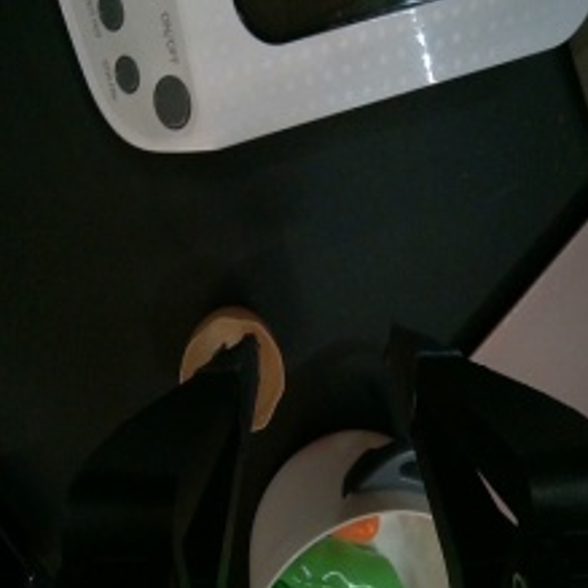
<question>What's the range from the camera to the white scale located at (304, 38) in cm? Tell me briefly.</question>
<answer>Its depth is about 14.0cm.</answer>
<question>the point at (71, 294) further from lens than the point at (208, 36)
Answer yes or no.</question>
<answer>yes</answer>
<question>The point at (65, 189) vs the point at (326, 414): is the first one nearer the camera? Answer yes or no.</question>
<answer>yes</answer>
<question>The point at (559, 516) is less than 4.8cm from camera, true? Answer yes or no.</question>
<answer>no</answer>
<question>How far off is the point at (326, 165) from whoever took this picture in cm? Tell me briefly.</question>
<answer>Somewhere near 18.4cm.</answer>
